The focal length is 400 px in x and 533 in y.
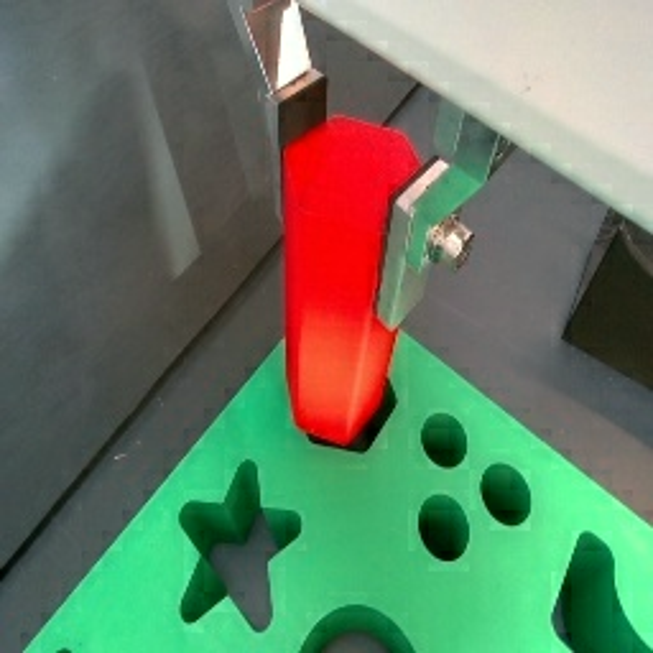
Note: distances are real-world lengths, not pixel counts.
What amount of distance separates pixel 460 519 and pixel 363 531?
1.76 inches

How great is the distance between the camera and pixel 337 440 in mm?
188

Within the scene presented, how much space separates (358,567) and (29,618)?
7.14 inches

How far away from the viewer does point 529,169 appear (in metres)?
0.363

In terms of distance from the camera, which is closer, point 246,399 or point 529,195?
point 246,399

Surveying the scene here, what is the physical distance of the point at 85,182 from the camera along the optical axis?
24.9 cm

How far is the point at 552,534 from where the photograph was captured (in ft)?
0.557

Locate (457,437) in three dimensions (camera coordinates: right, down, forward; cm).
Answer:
(7.0, 4.1, 20.0)

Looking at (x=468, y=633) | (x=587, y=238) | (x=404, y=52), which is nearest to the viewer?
(x=404, y=52)

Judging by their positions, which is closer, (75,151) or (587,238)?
(75,151)

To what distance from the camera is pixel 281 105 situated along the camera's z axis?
126mm

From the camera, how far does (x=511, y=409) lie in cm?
25.3

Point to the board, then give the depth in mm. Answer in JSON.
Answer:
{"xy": [485, 582], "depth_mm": 163}

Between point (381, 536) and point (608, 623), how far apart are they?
0.320 feet

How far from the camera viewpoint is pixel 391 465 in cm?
18.8

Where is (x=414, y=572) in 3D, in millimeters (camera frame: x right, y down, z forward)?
(40, 76, 166)

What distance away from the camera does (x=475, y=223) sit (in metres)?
0.334

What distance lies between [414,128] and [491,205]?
107mm
